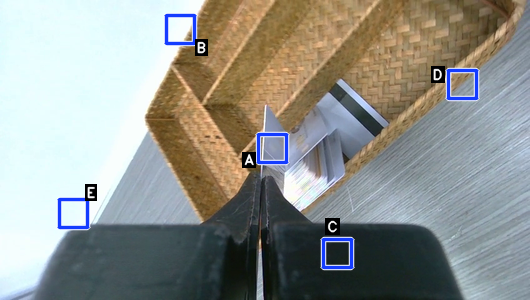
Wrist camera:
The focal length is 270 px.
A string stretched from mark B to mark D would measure thirty-seven centimetres.
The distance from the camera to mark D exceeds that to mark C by twenty centimetres.
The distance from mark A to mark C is fourteen centimetres.
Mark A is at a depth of seventeen centimetres.
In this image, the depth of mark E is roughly sixty-one centimetres.
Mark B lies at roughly forty-one centimetres from the camera.
